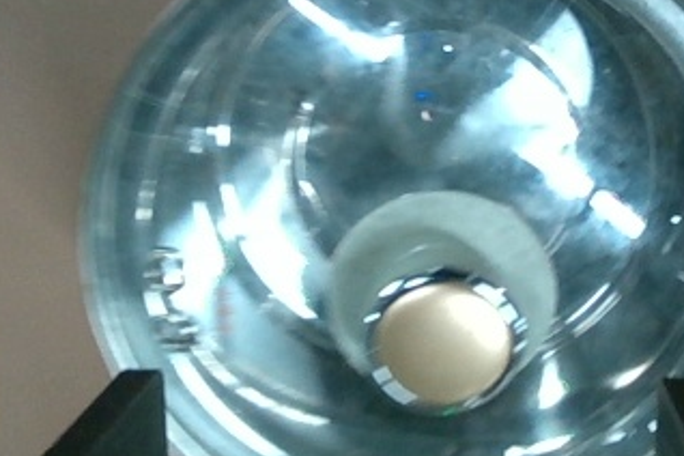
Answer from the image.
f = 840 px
Input: How wide should I open the fingers to get around the lid knob, in centimetres?
Output: ~3.5 cm
